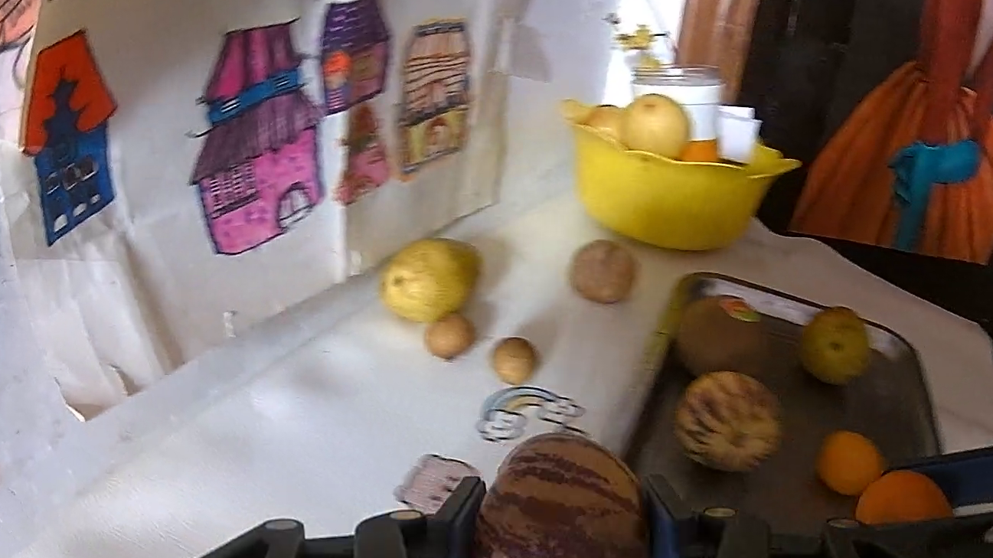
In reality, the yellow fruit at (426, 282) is 56 millimeters wide.
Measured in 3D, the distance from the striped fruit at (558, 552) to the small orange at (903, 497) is 105 millimeters.
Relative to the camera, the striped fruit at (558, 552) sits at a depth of 115 millimeters.
